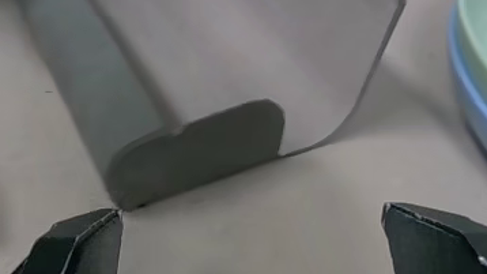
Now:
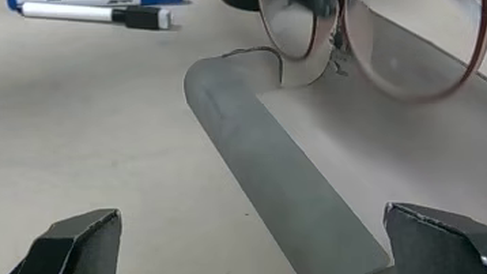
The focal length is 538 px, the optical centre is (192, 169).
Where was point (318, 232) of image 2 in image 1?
[97, 98]
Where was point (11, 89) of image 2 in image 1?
out of view
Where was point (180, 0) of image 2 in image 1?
out of view
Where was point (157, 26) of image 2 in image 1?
out of view
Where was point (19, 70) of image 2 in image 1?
out of view
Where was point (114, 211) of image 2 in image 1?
on the gripper
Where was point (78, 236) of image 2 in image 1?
on the gripper
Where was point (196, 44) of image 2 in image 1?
out of view
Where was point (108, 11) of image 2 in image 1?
out of view
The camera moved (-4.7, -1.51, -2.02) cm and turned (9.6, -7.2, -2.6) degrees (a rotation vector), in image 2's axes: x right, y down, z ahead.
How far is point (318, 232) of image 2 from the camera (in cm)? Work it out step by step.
Same point in image 1: (97, 98)
Lens distortion: small
Corrected for the turn = (97, 98) rotated by (-9.6, 7.2, 2.6) degrees = (167, 186)
Shift in x = 167 − 318 = -151 px
Pixels from centre = 167 − 192 = -25 px
Depth = (focal length × move right − pixels from centre × move ahead) / shift = (538 × (-4.7) − (-25) × (-2.02)) / (-151) = (-2528.6 − 50.5) / (-151) = -2579.1 / (-151) = 17.1 cm
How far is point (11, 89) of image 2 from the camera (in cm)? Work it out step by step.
Same point in image 1: out of view, so can't triangulate
Depth by eye ≈ 28.3 cm
